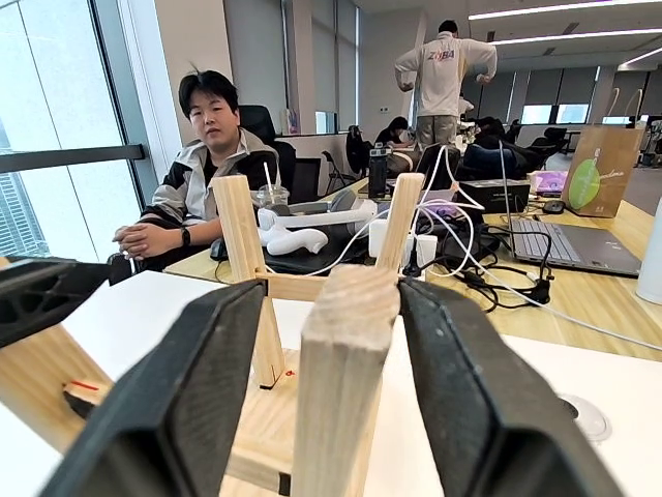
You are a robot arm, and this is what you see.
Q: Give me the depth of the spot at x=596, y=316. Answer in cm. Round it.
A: 49 cm.
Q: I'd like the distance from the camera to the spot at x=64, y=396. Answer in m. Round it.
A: 0.16 m.
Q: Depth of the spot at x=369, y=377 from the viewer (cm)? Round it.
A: 9 cm.
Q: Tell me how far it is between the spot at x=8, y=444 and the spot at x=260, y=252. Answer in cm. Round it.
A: 31 cm.
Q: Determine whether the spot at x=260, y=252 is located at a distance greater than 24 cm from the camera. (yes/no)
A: Yes.
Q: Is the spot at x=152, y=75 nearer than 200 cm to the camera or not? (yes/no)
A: Yes.
